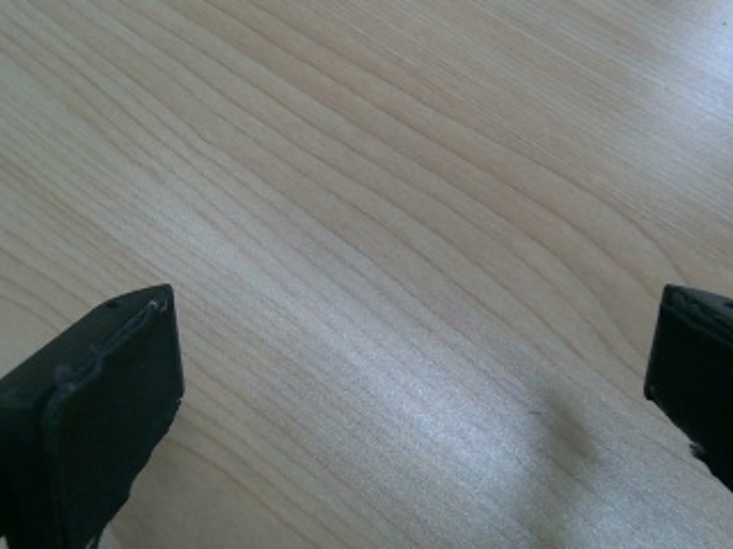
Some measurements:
Which is the closer of the two, the spot at pixel (278, 289) or the spot at pixel (708, 344)?
Answer: spot at pixel (708, 344)
checking depth order, the spot at pixel (298, 357) or the spot at pixel (548, 158) nearer the camera?
Answer: spot at pixel (298, 357)
Give me the range from the camera to the spot at pixel (312, 49). Use centimetres. Digits only.
Answer: 17
Which is closest to the camera between the spot at pixel (367, 191) and the spot at pixel (624, 351)?
Answer: spot at pixel (624, 351)
What's the length of the vector from the spot at pixel (367, 191) to the spot at pixel (708, 344)? Use centimetres. Digits only.
Answer: 9
